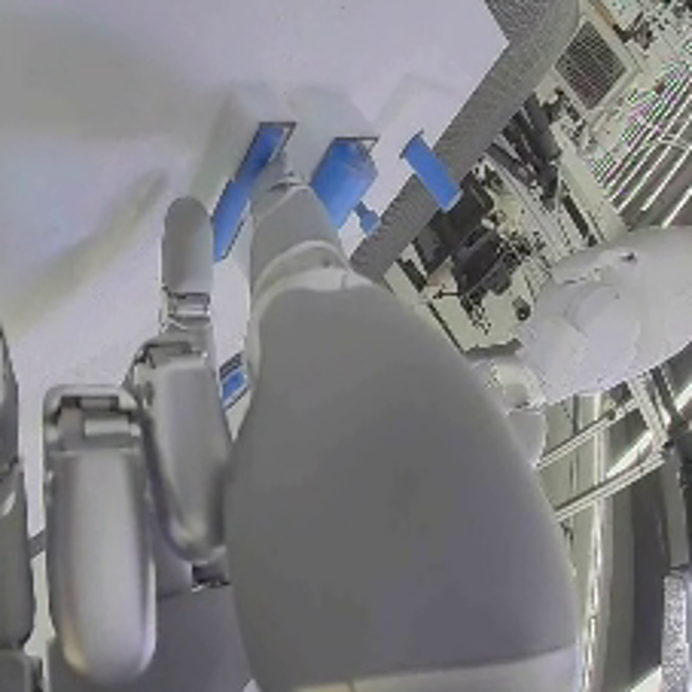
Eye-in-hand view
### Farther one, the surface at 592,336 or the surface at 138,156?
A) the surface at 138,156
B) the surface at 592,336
B

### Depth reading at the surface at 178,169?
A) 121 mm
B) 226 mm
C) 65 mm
A

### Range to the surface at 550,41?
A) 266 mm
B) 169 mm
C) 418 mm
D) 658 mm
C

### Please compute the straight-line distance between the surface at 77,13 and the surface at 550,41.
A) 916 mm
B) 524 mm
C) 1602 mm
B

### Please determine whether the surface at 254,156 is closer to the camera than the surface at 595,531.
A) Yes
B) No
A

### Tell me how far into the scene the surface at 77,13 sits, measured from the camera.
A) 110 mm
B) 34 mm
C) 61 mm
C

